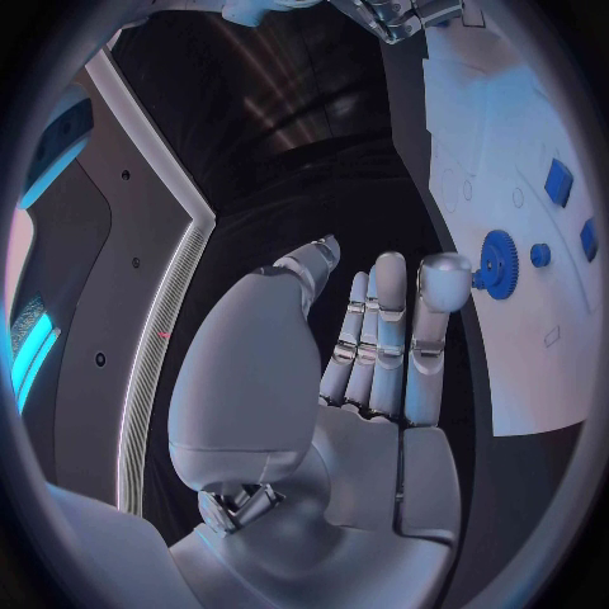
What is the Euclidean distance between pixel (287, 248) and pixel (222, 184)? Answer in cm. Reply in plain English.
Just about 115.2 cm.

In terms of distance from the camera, does pixel (414, 166) exceed pixel (170, 258)? Reply YES or NO.
NO

Pixel (168, 176) — depth? Answer in cm. Reply in plain English.
113.7 cm.

When you look at this picture and think about how far things are from the camera, which would you say is nearer, pixel (222, 184) or pixel (459, 343)? Reply in plain English.
The closer one is pixel (459, 343).

